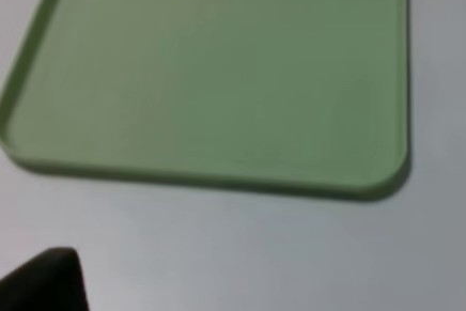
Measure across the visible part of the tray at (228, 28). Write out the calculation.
Actual span: about 26.2 cm
Edges: (28, 33), (407, 33)
Span in pixels = 407 - 28 = 379 px
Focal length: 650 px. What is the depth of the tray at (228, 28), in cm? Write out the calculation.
Distance = focal length * actual span / span in pixels = 650 * 26.2 / 379 = 44.9 cm
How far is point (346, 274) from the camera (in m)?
0.367
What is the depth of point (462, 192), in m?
0.401
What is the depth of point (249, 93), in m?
0.431
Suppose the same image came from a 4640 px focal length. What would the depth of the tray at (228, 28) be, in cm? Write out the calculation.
Distance = focal length * actual span / span in pixels = 4640 * 26.2 / 379 = 320.8 cm
